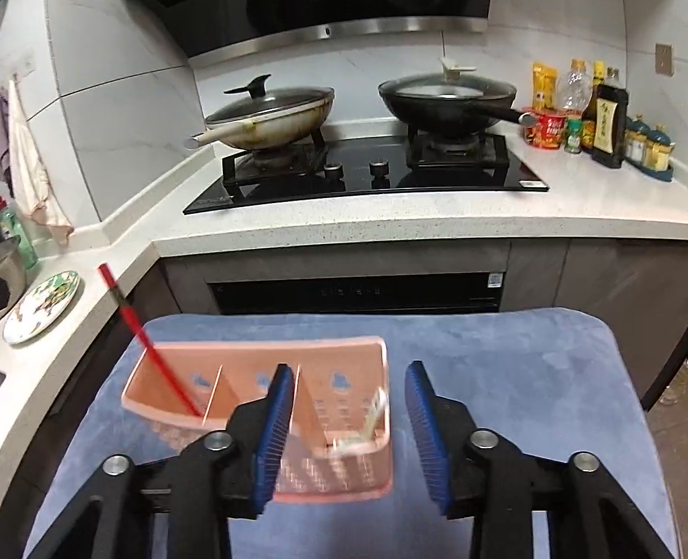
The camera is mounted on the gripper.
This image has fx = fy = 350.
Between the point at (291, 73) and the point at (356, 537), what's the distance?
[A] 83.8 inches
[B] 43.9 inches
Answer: [B] 43.9 inches
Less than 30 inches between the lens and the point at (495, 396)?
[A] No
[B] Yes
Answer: [B] Yes
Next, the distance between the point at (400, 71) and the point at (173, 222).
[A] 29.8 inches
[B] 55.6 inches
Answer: [A] 29.8 inches
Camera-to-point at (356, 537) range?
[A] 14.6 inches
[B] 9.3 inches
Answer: [B] 9.3 inches
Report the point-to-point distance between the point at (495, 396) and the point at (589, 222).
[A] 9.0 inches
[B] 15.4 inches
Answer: [B] 15.4 inches
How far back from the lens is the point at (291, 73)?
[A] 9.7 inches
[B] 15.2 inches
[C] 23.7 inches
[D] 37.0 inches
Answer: [D] 37.0 inches
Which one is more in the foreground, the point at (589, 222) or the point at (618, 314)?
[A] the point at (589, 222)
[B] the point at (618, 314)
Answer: [A] the point at (589, 222)
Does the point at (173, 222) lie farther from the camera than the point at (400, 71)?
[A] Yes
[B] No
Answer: [B] No
